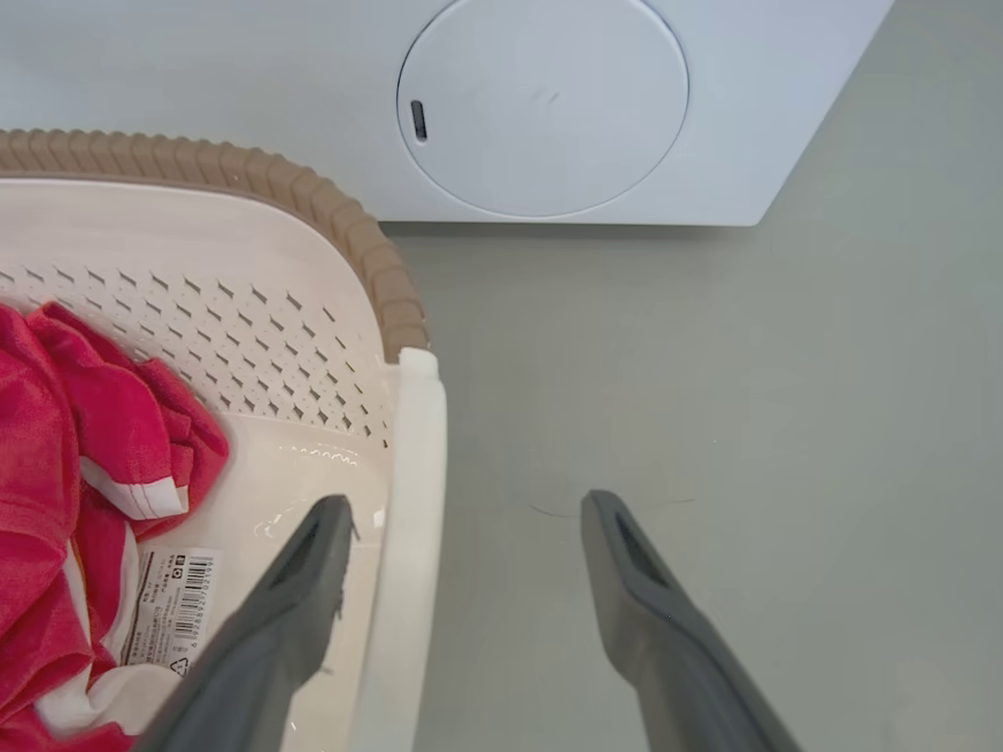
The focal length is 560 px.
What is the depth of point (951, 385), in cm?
25.3
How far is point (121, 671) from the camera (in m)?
0.197
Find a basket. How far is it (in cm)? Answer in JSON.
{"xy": [187, 239], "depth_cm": 16.4}
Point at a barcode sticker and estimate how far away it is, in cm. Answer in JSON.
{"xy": [177, 570], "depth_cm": 23.4}
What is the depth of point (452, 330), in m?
0.281
